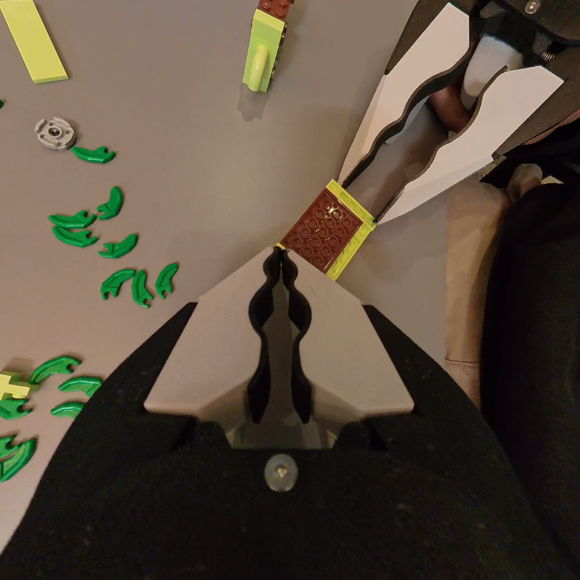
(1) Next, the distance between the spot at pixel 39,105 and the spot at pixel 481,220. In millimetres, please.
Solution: Approximately 337 mm
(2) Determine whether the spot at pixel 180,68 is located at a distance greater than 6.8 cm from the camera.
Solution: Yes
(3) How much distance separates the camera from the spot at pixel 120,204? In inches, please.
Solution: Approximately 5.7 in
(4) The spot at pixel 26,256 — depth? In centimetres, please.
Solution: Approximately 13.1 cm
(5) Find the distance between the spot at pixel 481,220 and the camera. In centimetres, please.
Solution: Approximately 26.7 cm
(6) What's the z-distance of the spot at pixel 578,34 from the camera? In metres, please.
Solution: Approximately 0.123 m
